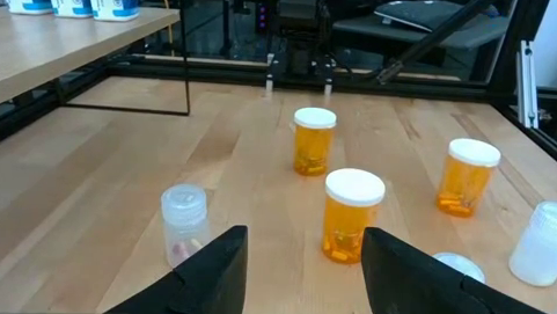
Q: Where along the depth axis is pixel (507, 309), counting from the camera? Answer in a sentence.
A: That's 6.0cm.
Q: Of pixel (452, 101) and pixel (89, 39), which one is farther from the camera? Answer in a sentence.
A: Pixel (452, 101) sits farther back.
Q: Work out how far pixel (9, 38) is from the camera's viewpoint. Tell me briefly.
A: 30.3cm or so.
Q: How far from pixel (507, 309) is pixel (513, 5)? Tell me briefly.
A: About 75.1cm, straight-line.
